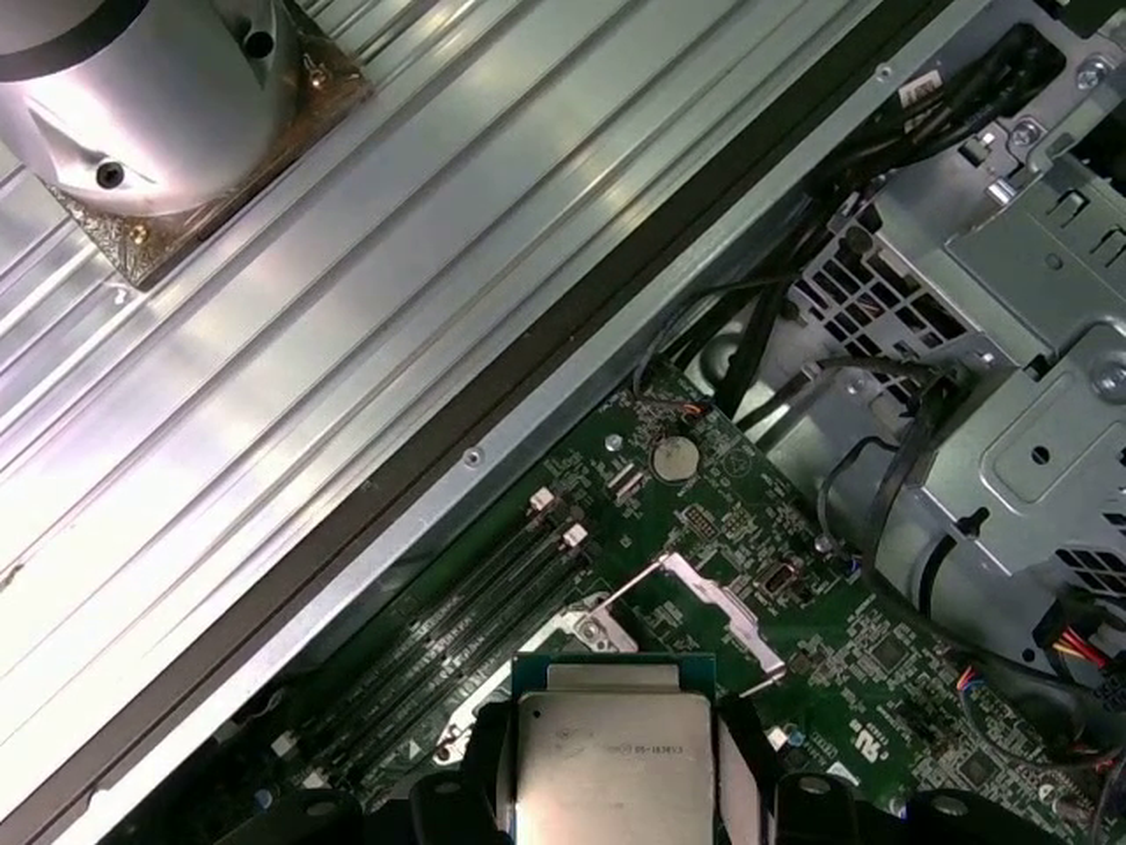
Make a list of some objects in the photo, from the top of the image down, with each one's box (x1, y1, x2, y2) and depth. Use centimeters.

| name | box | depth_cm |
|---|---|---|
| black cable bundle | [672, 25, 1059, 415] | 20.0 |
| black cable bundle | [735, 356, 940, 431] | 32.5 |
| green motherboard | [222, 366, 1091, 841] | 30.7 |
| black cable bundle | [860, 380, 1091, 695] | 24.2 |

